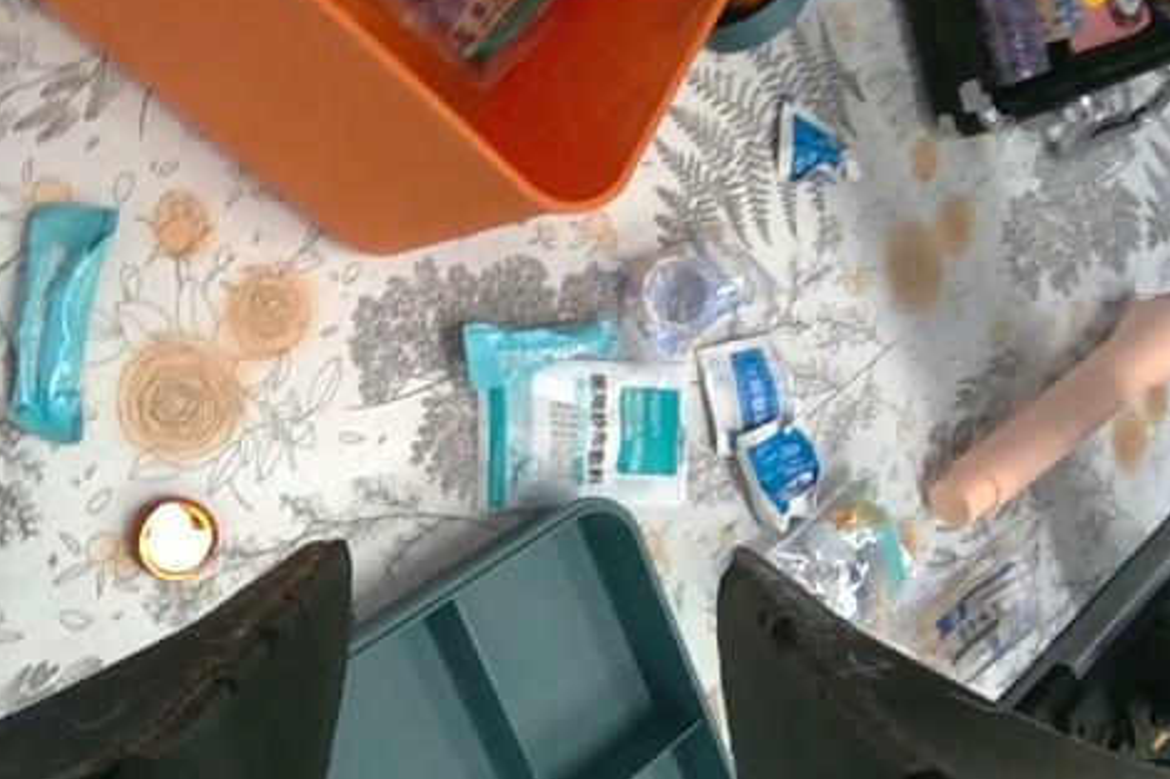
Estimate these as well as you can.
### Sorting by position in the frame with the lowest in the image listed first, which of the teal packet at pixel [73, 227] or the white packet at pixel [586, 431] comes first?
the white packet

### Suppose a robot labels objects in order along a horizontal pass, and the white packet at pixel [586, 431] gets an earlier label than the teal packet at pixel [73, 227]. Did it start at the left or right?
right

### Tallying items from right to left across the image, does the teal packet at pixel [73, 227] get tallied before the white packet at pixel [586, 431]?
no

